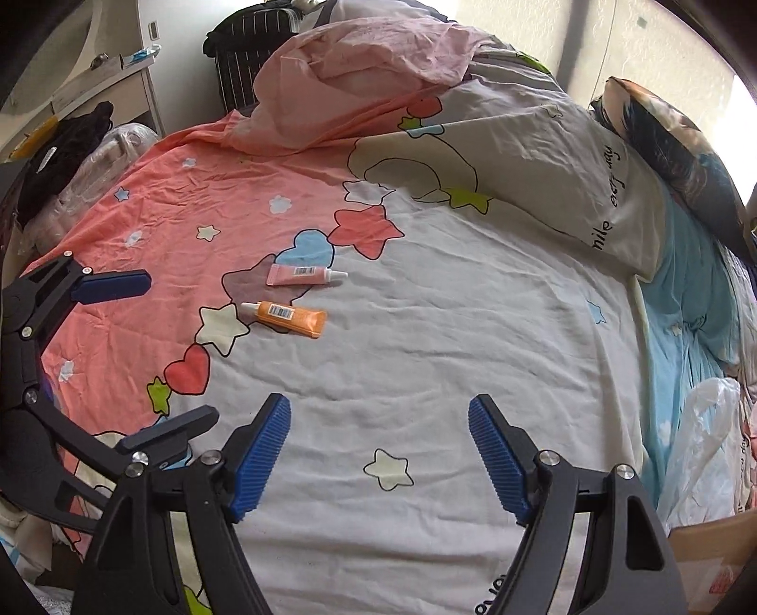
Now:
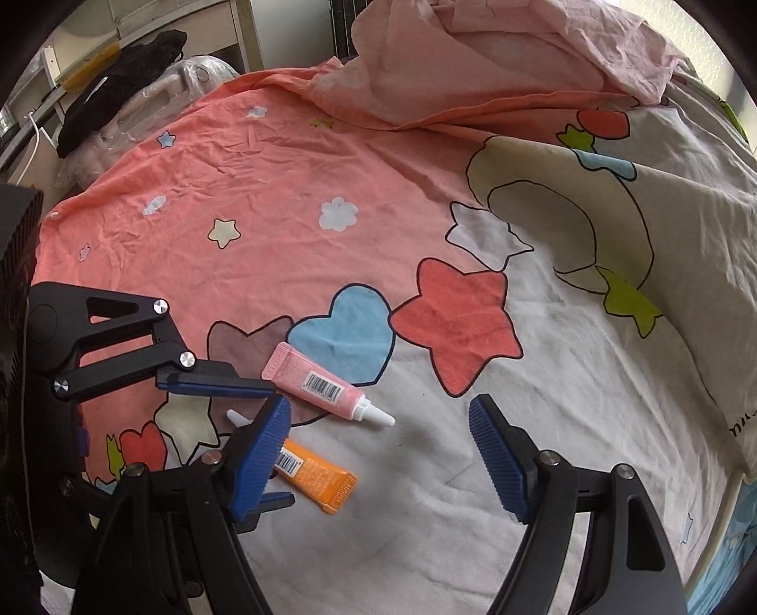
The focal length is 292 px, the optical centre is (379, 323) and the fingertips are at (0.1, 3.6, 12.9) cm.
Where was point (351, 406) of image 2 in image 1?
[323, 272]
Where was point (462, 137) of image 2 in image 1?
[340, 145]
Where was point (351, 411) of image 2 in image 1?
[324, 274]
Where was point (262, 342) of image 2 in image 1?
[260, 269]
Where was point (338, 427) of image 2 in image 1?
[319, 291]
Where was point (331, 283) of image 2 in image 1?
[290, 233]
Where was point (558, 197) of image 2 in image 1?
[407, 161]
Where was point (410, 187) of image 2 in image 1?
[317, 181]
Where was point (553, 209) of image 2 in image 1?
[405, 168]
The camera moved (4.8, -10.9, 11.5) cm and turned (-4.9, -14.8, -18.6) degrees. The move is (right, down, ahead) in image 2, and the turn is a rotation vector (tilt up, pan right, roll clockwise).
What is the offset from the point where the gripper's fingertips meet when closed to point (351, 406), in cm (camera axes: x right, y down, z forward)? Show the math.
Match in image 1: (323, 272)
Lens distortion: small
Corrected for the turn = (323, 272) rotated by (4.9, 14.8, 18.6) degrees = (421, 243)
Disparity in y = 243 - 406 = -163 px
Pixels from centre = 243 - 323 = -80 px
Depth = (focal length * move down - pixels from centre * move ahead) / disparity = (292 * (-10.9) - (-80) * 11.5) / (-163) = (-3182.8 - (-920)) / (-163) = -2262.8 / (-163) = 13.9 cm
Right of the camera: about -1.4 cm
Down from the camera: about 4.1 cm
From the fingertips = (right, down, depth) - fingertips = (-1.4, 4.1, 13.9) - (0.1, 3.6, 12.9) = (-1.5, 0.5, 1.0) cm
Between the fingers? maybe
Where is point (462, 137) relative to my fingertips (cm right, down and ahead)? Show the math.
Match in image 1: (340, 145)
Lens distortion: too large to triangulate
Depth: about 22.2 cm
Right of the camera: about 7.7 cm
Down from the camera: about -17.3 cm
From the fingertips = (right, down, depth) - fingertips = (7.7, -17.3, 22.2) - (0.1, 3.6, 12.9) = (7.6, -20.9, 9.3) cm
Between the fingers? no
